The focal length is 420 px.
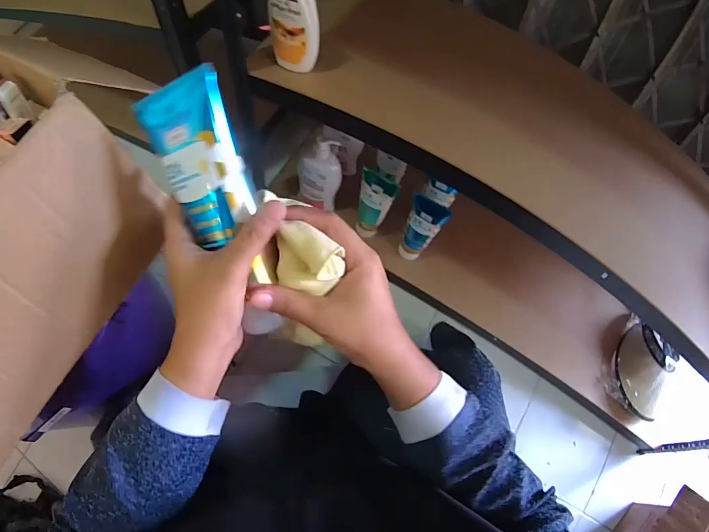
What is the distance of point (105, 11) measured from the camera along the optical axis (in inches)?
29.10

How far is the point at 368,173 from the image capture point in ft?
2.40

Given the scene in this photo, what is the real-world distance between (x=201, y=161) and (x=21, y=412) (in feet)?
0.88

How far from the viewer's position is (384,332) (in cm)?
29.8

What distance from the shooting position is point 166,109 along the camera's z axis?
252mm

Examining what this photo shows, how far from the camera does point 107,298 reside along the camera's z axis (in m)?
0.31

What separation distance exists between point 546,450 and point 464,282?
44.1 cm

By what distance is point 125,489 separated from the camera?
0.24 meters

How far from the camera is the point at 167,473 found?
258 mm

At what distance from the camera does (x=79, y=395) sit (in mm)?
391

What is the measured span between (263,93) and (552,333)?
77.9cm

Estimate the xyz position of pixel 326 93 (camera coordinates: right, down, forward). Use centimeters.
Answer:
(-2.9, -24.1, 55.1)

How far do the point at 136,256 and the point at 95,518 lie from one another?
0.742 ft

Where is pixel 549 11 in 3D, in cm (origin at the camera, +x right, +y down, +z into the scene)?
(50.1, -58.7, 77.2)

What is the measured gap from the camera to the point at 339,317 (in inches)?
11.44

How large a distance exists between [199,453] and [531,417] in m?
0.80

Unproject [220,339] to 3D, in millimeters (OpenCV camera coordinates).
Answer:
(-90, 50, 268)
